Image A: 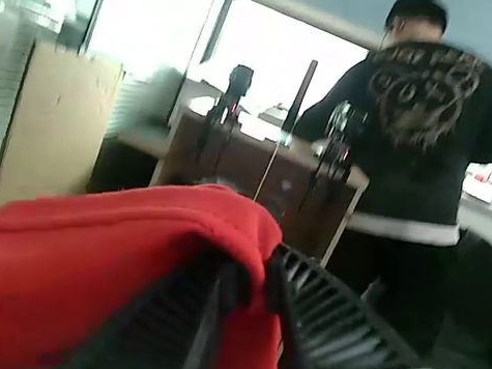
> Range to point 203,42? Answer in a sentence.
The depth of point 203,42 is 215 centimeters.
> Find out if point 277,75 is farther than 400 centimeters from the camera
no
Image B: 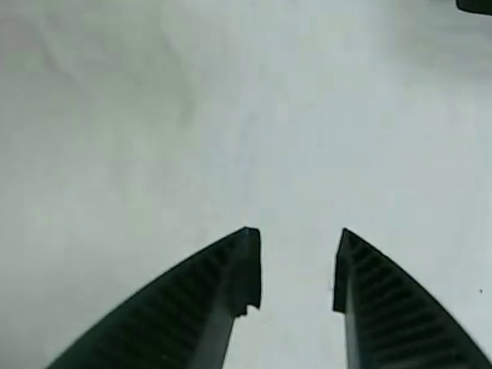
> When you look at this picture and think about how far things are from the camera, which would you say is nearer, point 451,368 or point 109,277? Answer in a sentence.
Depth-wise, of point 451,368 and point 109,277, the nearer is point 451,368.
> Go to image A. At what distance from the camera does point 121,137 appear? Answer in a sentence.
Seen from the camera, point 121,137 lies at a depth of 175 centimeters.
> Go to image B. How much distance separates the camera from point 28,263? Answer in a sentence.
The camera sees point 28,263 at a depth of 20 centimeters.
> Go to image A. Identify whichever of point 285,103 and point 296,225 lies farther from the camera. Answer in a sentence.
Of point 285,103 and point 296,225, the camera is farther from point 285,103.
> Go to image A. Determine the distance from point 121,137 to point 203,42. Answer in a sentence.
The real-world distance between point 121,137 and point 203,42 is approximately 67 centimeters.
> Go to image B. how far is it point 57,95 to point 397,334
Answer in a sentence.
The estimated distance from point 397,334 to point 57,95 is 14 centimeters.
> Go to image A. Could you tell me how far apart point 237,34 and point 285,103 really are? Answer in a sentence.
As the crow flies, point 237,34 to point 285,103 is 41 centimeters.
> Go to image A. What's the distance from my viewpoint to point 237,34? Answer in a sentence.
The camera's distance to point 237,34 comes out to 234 centimeters.
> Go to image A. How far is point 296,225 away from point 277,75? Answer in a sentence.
From point 296,225 to point 277,75 it is 129 centimeters.
